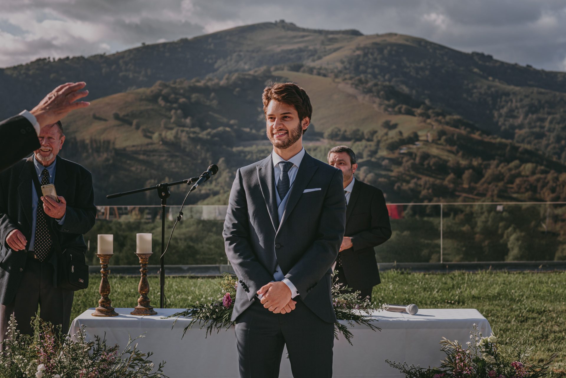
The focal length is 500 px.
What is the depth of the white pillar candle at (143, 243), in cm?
322.1
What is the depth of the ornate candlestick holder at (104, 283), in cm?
309.6
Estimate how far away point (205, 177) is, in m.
3.387
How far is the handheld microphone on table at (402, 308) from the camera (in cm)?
316.4
